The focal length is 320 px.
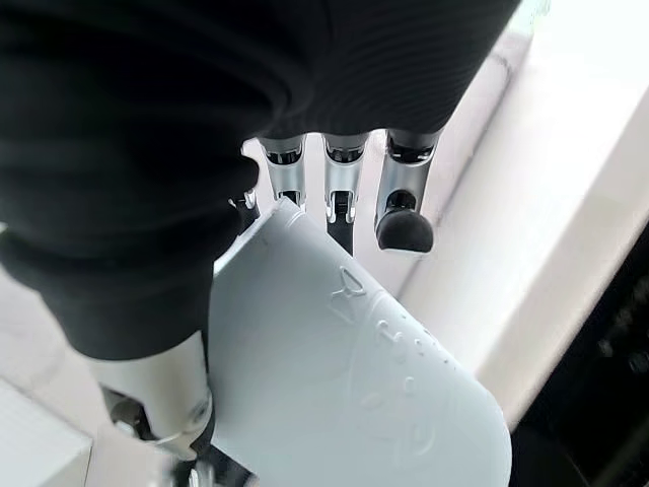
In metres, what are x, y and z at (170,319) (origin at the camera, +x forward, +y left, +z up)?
(0.063, 0.028, -0.012)

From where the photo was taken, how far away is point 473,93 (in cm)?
68.6

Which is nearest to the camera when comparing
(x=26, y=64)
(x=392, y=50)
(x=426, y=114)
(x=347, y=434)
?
(x=26, y=64)

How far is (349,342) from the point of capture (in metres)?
0.118

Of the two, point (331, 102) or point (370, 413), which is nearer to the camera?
point (331, 102)

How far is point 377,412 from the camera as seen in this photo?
124 millimetres

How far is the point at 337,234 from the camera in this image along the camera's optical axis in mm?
185

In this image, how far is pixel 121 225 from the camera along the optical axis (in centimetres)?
4.8

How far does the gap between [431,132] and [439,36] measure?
4.1 centimetres

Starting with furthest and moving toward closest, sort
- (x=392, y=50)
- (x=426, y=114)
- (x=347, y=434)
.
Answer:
(x=347, y=434)
(x=426, y=114)
(x=392, y=50)

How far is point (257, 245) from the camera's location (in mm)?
110

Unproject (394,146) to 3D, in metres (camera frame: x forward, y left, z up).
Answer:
(0.120, -0.032, 0.043)

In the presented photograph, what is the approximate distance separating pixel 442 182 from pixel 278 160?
0.683 metres

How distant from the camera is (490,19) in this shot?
61 mm

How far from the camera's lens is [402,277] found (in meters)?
0.793

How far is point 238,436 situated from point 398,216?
0.337 ft

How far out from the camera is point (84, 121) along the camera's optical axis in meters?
0.040

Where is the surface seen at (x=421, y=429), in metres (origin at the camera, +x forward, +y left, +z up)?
(0.129, -0.045, -0.068)

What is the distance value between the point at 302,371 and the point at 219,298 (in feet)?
0.126

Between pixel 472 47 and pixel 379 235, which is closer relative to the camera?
pixel 472 47

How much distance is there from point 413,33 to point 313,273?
0.244 feet

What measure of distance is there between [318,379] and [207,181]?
8.5 centimetres

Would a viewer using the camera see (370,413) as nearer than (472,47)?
No
